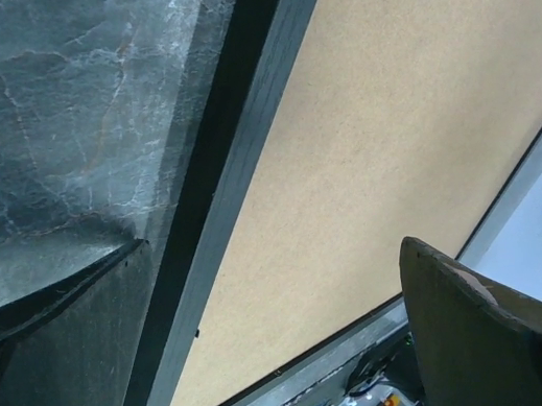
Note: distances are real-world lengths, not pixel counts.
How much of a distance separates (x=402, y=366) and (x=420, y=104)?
1.524ft

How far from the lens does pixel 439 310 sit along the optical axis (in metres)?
0.109

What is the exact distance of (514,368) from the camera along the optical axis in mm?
75

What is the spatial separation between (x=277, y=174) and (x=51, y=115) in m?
0.087

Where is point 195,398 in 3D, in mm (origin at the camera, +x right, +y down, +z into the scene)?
(-40, 104, 244)

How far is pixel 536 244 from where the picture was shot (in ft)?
2.446

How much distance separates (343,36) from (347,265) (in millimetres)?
171

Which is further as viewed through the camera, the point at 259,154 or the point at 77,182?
the point at 259,154

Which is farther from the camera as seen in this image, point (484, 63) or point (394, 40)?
point (484, 63)

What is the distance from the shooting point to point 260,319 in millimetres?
245

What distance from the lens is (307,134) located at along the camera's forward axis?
17.3 cm

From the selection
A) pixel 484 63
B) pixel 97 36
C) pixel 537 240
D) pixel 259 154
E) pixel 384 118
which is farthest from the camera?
pixel 537 240

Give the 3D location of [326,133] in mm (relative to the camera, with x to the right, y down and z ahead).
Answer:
(22, -28, 182)

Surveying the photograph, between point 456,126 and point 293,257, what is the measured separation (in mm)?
145

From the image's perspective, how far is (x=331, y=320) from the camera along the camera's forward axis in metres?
0.343

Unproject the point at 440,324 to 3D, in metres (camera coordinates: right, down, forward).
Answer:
(0.041, 0.029, 0.109)

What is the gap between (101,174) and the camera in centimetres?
12.7

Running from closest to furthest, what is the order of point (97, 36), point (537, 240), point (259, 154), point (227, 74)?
point (97, 36), point (227, 74), point (259, 154), point (537, 240)

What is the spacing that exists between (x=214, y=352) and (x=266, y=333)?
1.69 inches

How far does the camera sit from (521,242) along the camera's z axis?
29.83 inches

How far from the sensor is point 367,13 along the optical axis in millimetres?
156

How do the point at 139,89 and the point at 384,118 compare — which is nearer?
the point at 139,89
